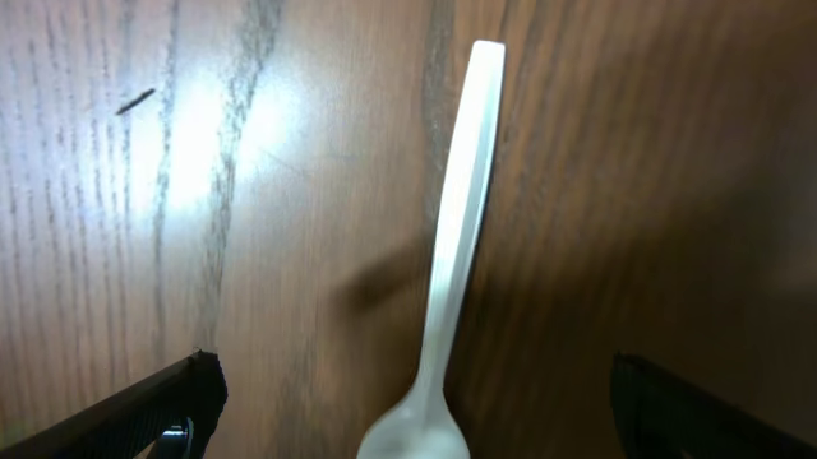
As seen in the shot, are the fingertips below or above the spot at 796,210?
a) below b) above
a)
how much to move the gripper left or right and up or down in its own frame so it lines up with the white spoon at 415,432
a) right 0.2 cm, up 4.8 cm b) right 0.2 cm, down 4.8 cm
b)
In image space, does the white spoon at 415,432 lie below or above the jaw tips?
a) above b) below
b)
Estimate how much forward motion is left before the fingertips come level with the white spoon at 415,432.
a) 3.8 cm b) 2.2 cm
b)
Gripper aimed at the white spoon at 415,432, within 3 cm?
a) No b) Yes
a)
